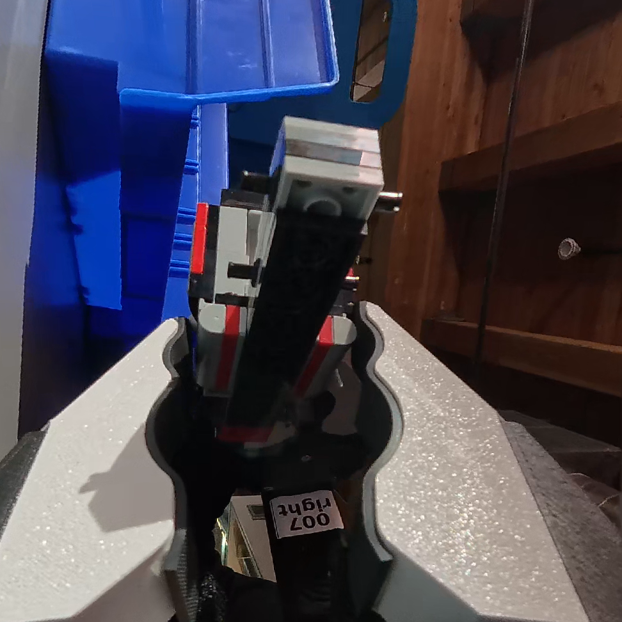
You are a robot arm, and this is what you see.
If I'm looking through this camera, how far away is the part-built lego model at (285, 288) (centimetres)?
10.5
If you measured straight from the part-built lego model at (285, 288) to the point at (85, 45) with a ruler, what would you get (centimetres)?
14.0
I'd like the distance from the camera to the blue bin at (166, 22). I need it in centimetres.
20.0
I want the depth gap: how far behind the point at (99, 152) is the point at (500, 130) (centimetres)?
398.1
